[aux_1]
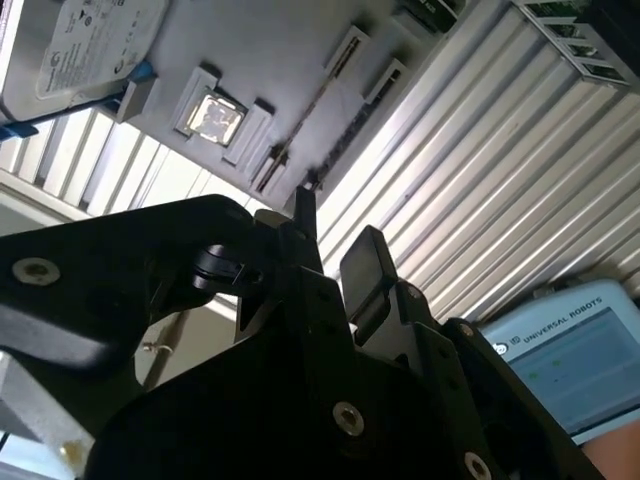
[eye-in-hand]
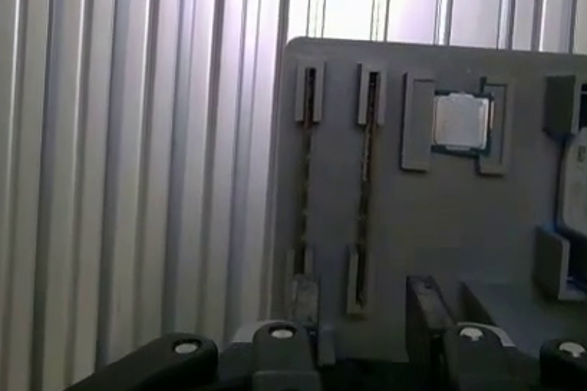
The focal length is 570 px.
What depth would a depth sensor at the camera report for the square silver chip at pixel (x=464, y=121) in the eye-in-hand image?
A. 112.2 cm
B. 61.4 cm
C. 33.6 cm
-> C. 33.6 cm
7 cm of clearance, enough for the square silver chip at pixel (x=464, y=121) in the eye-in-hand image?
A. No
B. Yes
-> B. Yes
